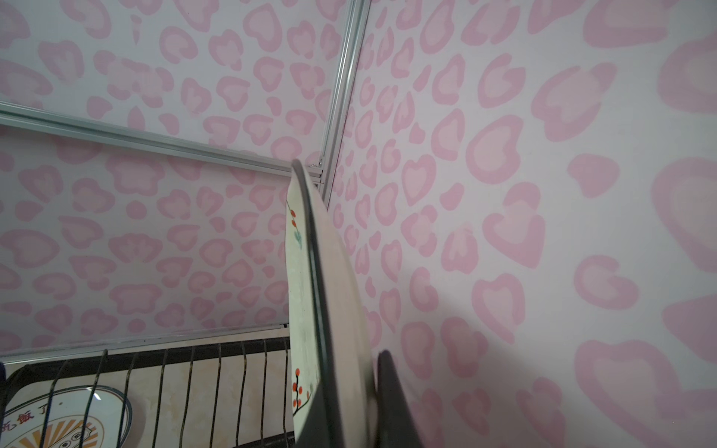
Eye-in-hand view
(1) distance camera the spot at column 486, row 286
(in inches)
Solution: 11.2 inches
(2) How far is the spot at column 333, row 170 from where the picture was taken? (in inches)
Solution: 24.7 inches
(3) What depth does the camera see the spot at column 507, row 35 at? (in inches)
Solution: 11.5 inches
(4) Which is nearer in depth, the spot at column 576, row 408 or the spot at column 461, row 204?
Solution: The spot at column 576, row 408
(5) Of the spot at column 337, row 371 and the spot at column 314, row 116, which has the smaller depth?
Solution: The spot at column 337, row 371
